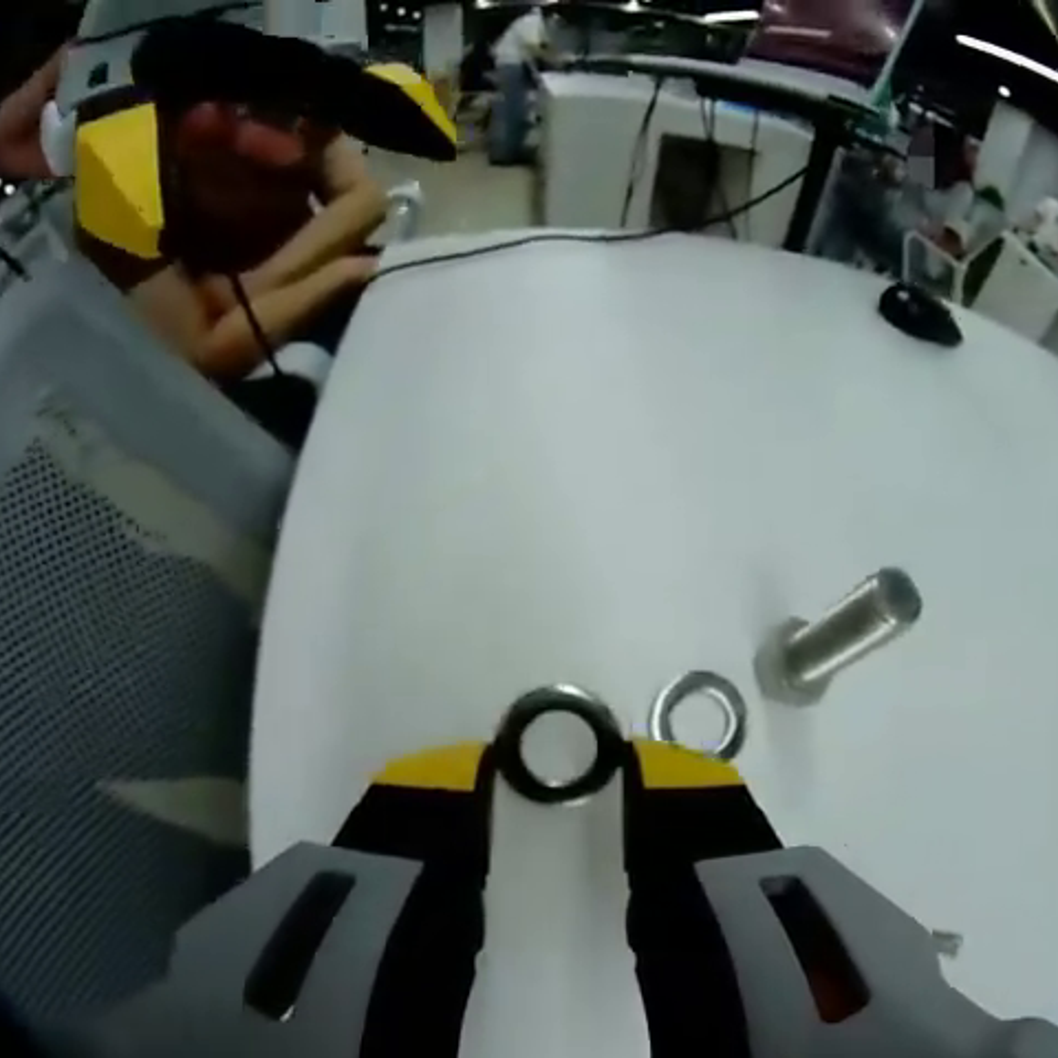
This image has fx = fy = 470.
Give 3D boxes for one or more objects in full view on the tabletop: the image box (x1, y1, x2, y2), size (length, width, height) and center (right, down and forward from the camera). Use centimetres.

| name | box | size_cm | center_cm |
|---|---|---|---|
| silver metal bolt | [754, 569, 921, 705] | [2.6, 2.2, 6.7] | [9.2, 3.6, 12.1] |

